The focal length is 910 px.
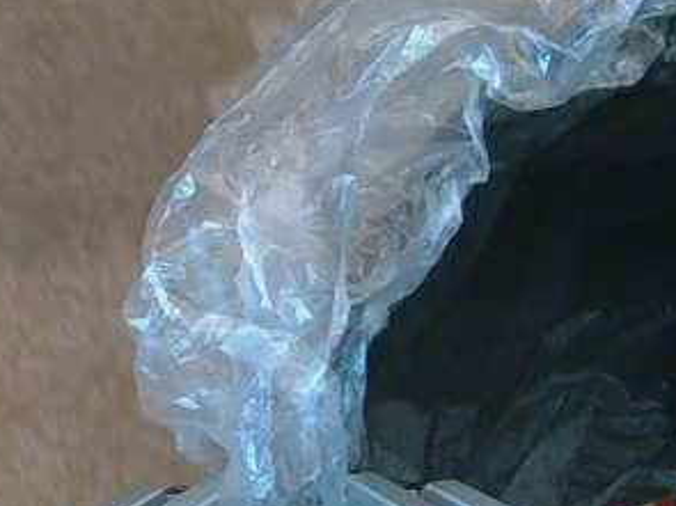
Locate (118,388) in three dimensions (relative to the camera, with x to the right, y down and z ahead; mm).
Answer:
(-117, 72, 472)

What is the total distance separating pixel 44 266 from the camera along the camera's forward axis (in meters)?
0.48

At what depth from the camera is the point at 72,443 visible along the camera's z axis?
1.494 feet

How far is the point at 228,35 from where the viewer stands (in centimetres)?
56.6

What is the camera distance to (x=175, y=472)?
18.50 inches

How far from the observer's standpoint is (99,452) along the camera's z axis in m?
0.46

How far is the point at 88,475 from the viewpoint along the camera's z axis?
17.85 inches

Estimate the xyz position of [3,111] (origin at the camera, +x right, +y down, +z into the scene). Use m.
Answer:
(-0.191, -0.081, 0.497)

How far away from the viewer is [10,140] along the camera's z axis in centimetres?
49.3

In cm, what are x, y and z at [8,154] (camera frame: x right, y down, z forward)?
(-18.5, -5.6, 49.0)

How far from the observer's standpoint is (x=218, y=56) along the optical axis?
559 mm

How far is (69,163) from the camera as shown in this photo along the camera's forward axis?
502 millimetres
